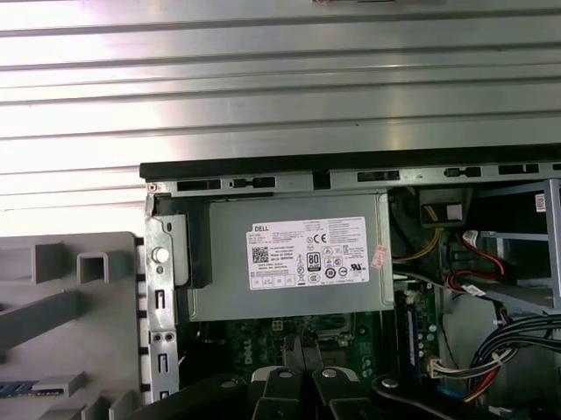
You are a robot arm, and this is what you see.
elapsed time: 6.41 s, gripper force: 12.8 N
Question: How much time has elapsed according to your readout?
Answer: The elapsed time is 6.41 s.

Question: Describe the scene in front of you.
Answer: An open Dell computer chassis sits on a ridged metal surface, with a labelled metal power supply, a green circuit board and bundles of coloured wires visible inside. To the left is a grey fixture with raised blocks and slots. Your dark gripper reaches in from the bottom of the view.

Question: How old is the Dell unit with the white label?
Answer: I can't tell its age from this photo.

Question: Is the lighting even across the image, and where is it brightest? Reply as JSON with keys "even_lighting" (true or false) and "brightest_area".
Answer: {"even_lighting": false, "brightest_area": "upper left"}

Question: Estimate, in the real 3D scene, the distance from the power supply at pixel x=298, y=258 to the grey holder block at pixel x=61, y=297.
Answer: around 26.8 centimetres

